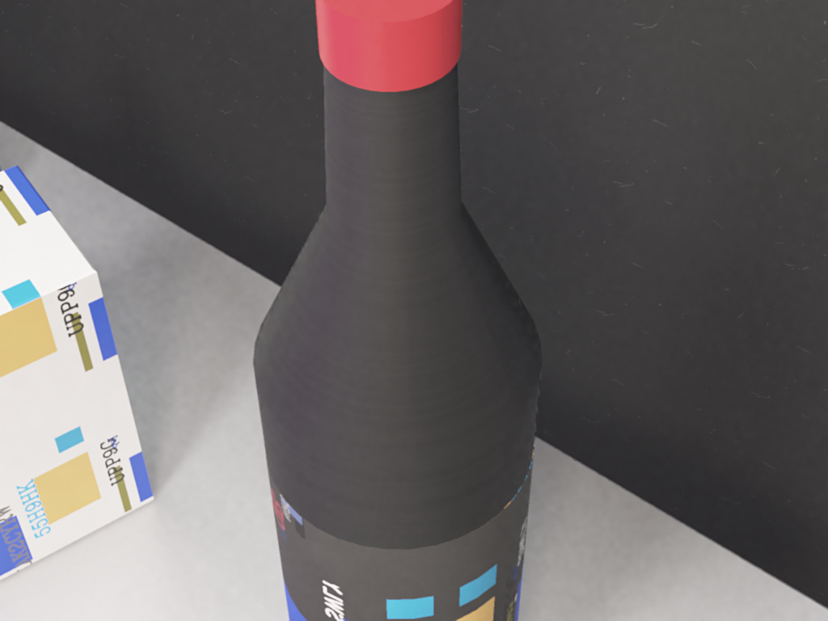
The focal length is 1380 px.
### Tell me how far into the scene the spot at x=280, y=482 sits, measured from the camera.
Maybe 37.2 centimetres.

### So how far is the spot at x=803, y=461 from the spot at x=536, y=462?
It comes to 18.6 centimetres.

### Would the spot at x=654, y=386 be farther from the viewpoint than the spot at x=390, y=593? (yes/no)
yes

